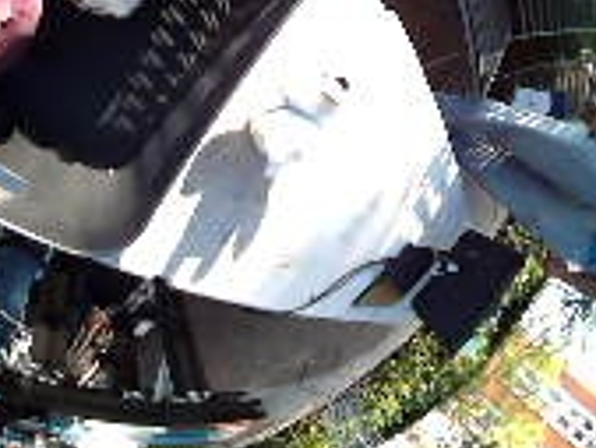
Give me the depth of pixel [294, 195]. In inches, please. Around 17 in.
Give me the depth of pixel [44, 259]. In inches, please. Around 18 in.
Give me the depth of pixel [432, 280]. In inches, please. Around 46 in.
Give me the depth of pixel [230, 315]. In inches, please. Around 57 in.
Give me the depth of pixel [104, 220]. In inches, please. Around 8 in.
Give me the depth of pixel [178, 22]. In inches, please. Around 8 in.
